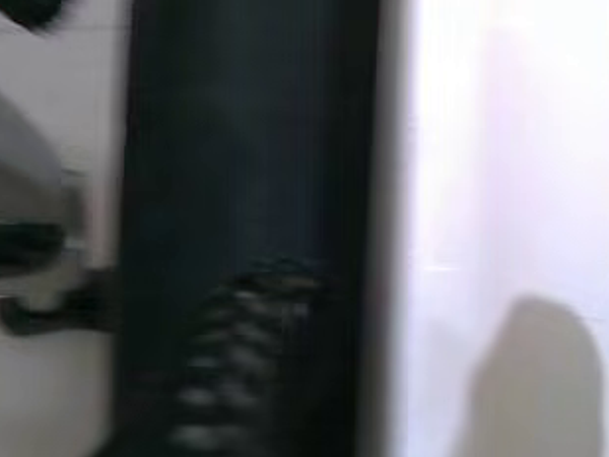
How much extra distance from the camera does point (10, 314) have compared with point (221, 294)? 75.9 centimeters.
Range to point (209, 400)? 7.2 centimeters.
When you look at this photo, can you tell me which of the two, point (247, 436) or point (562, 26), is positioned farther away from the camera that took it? Point (562, 26).
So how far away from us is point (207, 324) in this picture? 7.8 centimeters.
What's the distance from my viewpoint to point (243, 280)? 8.5 centimeters.
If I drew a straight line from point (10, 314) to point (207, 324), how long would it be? 81.7 centimeters.
